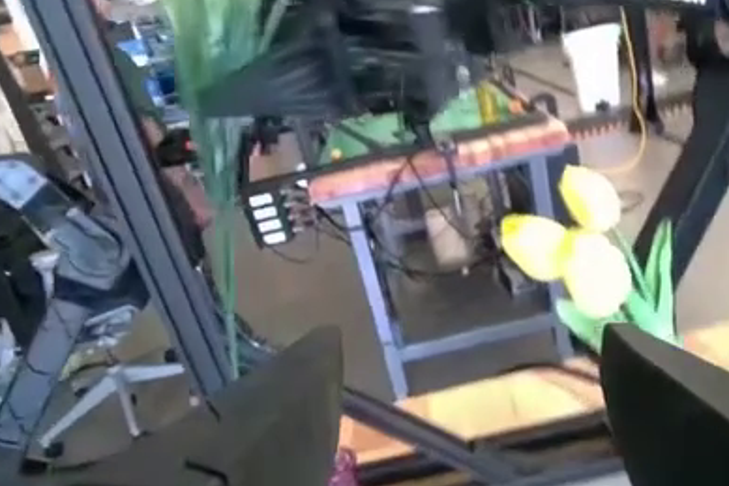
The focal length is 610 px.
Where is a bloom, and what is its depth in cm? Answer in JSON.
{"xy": [587, 188], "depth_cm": 40.8}
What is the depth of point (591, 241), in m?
0.299
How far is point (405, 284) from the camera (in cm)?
253.6
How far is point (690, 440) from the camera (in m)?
0.076
